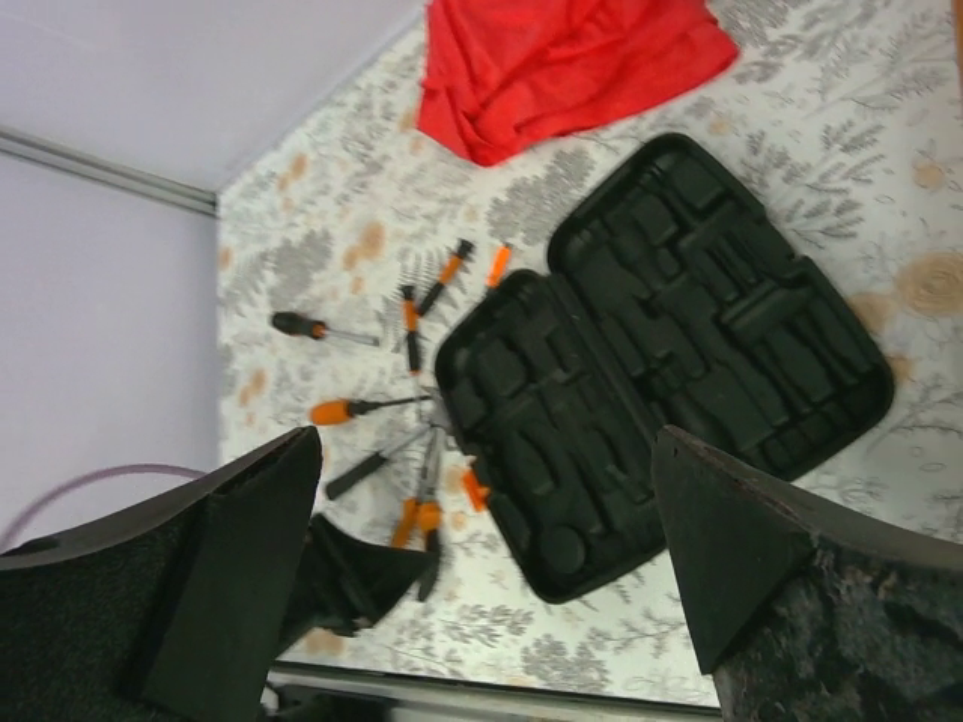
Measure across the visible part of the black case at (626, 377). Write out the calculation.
Actual size ~ 29.2 cm
Edge pixels: (479, 479), (801, 257)
Size in the image = sqrt((801 - 479)**2 + (479 - 257)**2) = 391 px
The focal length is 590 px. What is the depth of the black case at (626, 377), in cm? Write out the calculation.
Distance from the camera = focal length * actual size / size in the image = 590 * 29.2 / 391 = 44.1 cm
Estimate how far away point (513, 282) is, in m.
0.510
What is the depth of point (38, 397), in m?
0.757
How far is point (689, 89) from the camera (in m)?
0.450
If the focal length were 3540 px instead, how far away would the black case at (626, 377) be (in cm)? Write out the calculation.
Distance from the camera = focal length * actual size / size in the image = 3540 * 29.2 / 391 = 264.4 cm
